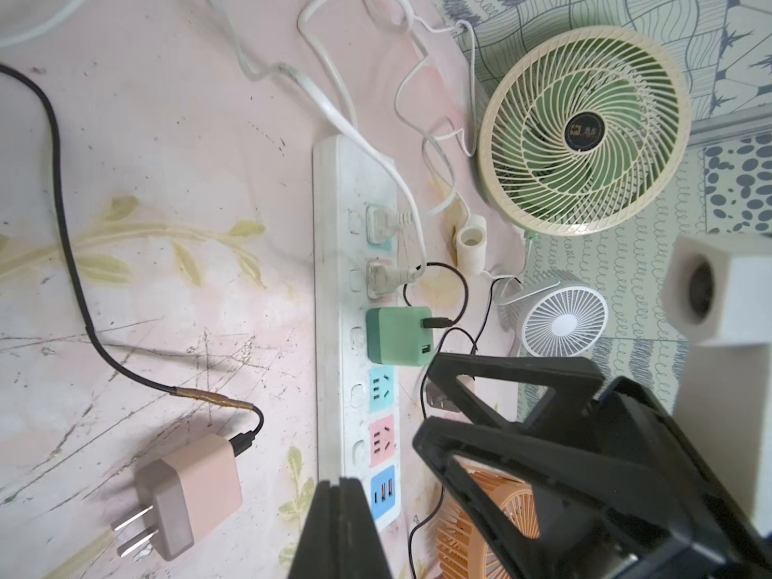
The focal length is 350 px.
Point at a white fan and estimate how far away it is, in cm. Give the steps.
Pixel: (584, 132)
Edge pixels: (512, 68), (657, 195)
Size in pixels = √((657 - 512)² + (195 - 68)²) = 193 px
Physical size ≈ 23.9 cm
Distance = focal length · physical size / size in pixels = 350 · 23.9 / 193 = 43.3 cm
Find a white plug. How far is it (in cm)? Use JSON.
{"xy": [383, 223], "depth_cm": 30.0}
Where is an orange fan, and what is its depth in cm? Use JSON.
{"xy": [474, 573], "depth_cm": 35.1}
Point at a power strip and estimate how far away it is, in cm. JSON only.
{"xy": [352, 184], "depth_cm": 28.2}
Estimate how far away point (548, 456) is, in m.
0.14
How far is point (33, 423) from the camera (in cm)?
15.8
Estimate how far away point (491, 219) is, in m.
0.54
